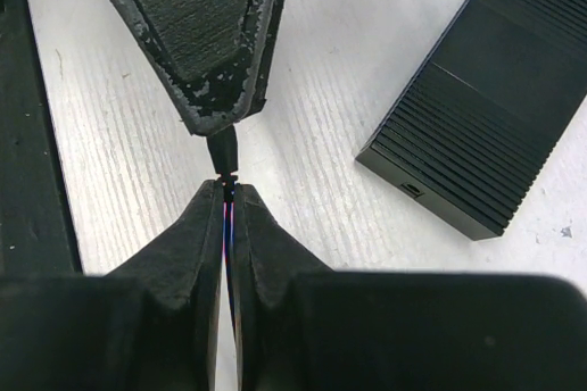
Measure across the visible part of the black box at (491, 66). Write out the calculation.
Actual span ≈ 6.5 cm
Edges: (444, 33), (569, 120)
Apparent span = √((569 - 444)² + (120 - 33)²) = 152 px
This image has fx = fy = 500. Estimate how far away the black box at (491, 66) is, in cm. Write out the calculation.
Depth = focal length × actual span / apparent span = 500 × 6.5 / 152 = 21.4 cm
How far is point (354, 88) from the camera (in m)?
0.247
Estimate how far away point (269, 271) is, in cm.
8.2
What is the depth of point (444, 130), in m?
0.213
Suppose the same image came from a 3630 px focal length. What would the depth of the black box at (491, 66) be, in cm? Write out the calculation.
Depth = focal length × actual span / apparent span = 3630 × 6.5 / 152 = 155.2 cm
